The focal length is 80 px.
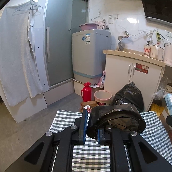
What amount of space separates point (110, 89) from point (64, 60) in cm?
81.6

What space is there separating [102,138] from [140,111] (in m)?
0.89

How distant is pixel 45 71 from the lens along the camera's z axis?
103.0 centimetres

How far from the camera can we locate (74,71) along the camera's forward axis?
1.31 meters

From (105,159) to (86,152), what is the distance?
7.2 cm

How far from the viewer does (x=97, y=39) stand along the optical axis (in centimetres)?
89.9

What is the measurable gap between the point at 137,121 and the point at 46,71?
1185mm

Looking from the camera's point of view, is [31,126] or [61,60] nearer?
[31,126]

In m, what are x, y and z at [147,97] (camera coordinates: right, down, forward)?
(0.696, 0.125, 0.728)

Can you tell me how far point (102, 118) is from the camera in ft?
0.26

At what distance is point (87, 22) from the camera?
126.8cm

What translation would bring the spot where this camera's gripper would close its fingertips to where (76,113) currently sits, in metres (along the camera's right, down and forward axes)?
(-0.053, 0.092, 0.258)

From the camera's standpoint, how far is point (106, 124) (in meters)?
0.08

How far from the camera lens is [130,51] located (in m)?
1.03

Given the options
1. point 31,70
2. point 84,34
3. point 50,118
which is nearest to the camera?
point 31,70

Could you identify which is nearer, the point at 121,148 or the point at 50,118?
the point at 121,148

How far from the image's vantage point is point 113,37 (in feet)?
3.75

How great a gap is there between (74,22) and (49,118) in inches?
61.00

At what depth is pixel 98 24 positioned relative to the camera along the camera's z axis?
1.17 metres

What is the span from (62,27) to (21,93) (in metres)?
1.09

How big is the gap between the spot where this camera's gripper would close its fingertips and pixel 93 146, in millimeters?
209

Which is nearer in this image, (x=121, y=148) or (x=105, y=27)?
(x=121, y=148)

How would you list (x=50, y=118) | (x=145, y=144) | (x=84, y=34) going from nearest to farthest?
(x=145, y=144) → (x=84, y=34) → (x=50, y=118)

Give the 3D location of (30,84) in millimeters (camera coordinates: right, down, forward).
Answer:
(-689, -26, 835)

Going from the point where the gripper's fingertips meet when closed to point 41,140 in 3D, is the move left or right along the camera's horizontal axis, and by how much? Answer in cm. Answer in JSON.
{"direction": "left", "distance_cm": 4.6}

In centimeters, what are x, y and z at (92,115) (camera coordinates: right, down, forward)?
(0.8, 3.6, 9.4)

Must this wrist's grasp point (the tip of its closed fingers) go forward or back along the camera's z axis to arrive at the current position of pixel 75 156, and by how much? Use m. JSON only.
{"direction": "forward", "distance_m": 0.073}
